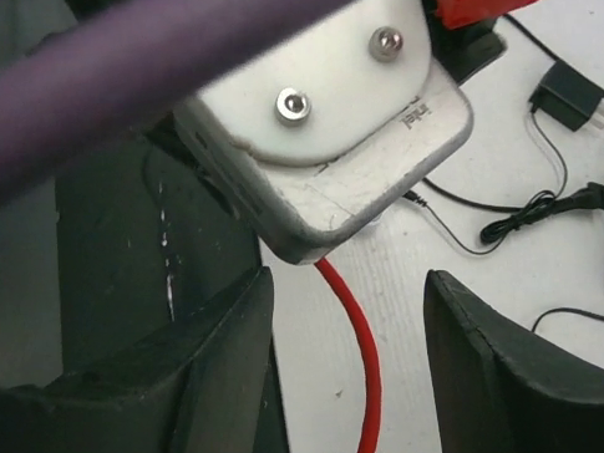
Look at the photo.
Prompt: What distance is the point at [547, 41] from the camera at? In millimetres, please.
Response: 452

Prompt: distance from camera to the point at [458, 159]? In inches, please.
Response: 16.5

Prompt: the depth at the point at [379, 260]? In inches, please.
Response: 15.5

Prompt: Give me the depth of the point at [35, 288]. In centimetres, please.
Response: 37.8

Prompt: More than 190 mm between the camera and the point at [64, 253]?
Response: Yes.

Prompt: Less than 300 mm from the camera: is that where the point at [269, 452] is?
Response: No.

